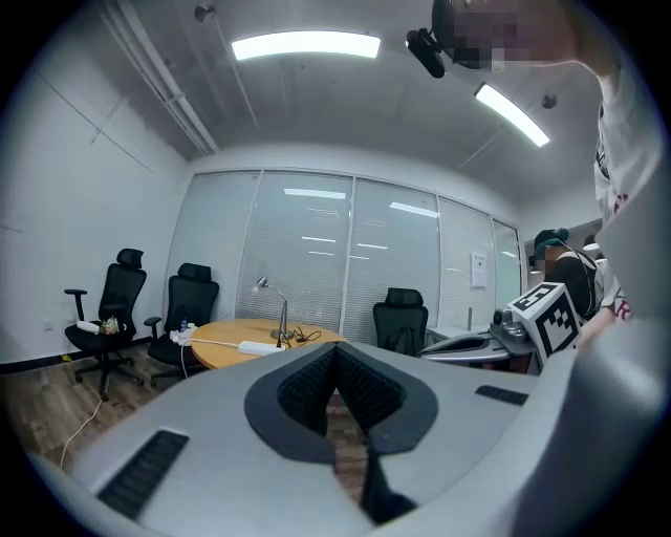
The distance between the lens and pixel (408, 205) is 169.8 centimeters.
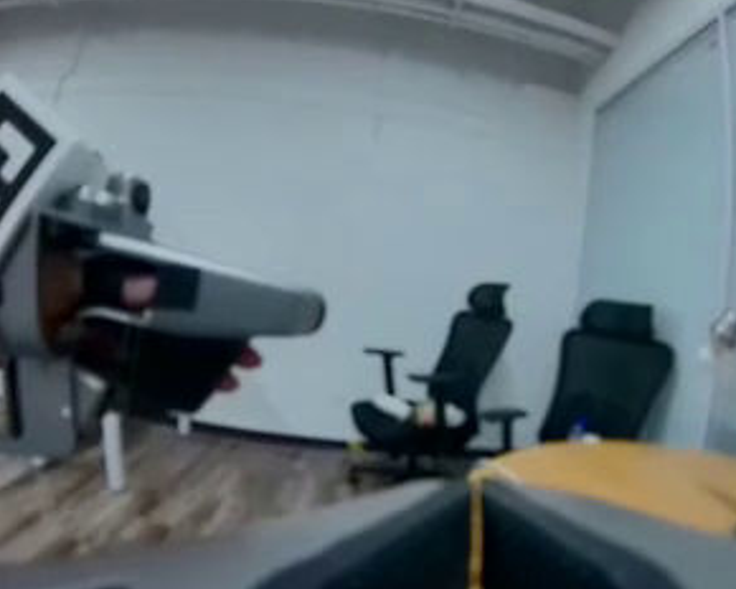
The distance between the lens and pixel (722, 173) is 94.4 centimeters.
